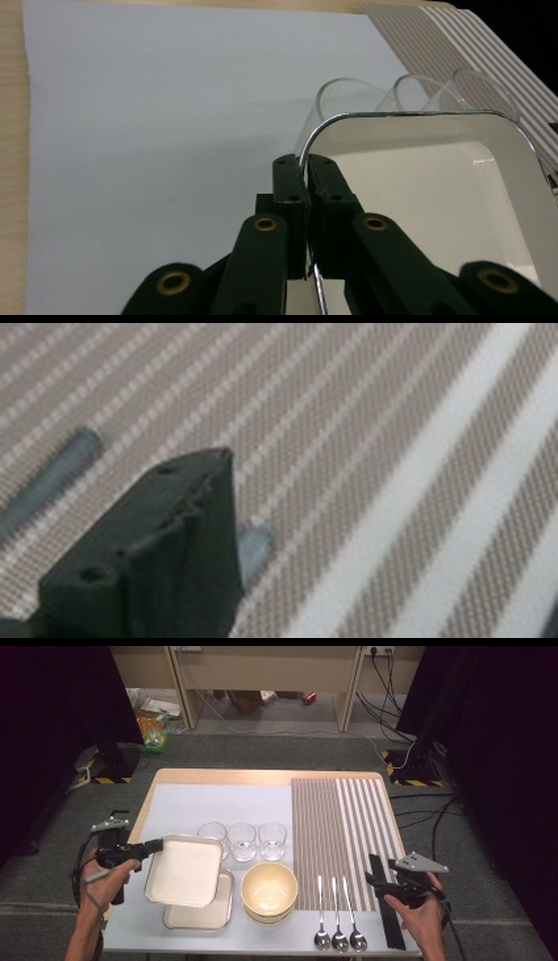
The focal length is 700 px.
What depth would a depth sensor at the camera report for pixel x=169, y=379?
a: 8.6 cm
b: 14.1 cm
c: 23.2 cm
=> c: 23.2 cm
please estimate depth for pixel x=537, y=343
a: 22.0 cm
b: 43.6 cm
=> a: 22.0 cm
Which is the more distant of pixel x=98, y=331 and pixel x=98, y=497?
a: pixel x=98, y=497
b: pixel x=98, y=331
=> b: pixel x=98, y=331
